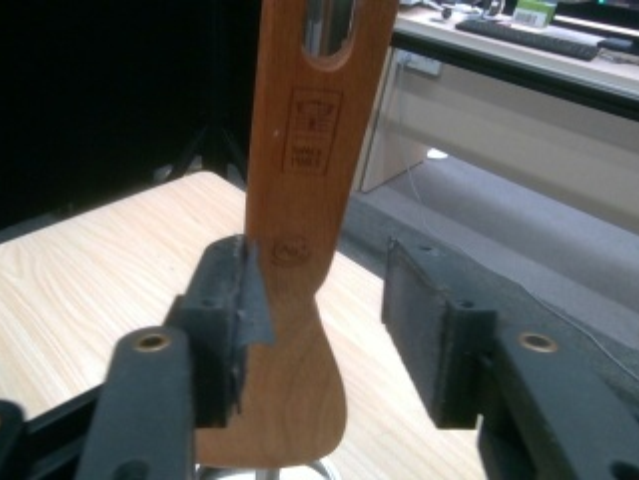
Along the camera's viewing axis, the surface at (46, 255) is 53 centimeters out.
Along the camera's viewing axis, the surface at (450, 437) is 44 centimeters out.
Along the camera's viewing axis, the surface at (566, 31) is 145 centimeters out.
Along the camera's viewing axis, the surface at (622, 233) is 186 centimeters out.
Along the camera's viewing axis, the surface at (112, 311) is 48 centimeters out.
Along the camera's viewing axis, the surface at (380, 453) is 41 centimeters out.
